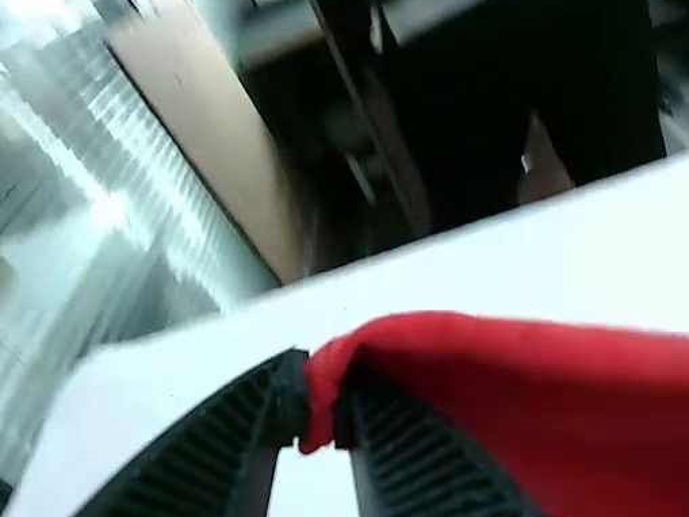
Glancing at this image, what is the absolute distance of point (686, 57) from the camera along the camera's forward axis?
1.909m

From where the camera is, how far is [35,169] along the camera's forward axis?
3.805ft

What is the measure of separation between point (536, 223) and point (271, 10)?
6.171 feet

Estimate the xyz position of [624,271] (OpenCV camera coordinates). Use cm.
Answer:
(22.7, 1.0, 49.6)

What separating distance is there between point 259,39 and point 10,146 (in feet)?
3.465

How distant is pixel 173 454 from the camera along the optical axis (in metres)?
0.096

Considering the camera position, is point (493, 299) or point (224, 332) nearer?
point (493, 299)

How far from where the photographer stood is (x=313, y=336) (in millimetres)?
597

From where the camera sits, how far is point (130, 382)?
66.8cm

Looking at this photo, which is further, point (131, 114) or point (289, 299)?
point (131, 114)

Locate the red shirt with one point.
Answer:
[550, 402]

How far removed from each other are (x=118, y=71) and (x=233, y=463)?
1.526 metres

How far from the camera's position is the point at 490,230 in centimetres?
60.4

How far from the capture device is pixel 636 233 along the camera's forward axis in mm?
522

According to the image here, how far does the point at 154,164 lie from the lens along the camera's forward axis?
1.500 meters

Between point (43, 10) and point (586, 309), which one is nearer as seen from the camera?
point (586, 309)

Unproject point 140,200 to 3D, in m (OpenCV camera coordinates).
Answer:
(-0.471, -0.133, 1.415)

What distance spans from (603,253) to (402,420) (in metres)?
0.466
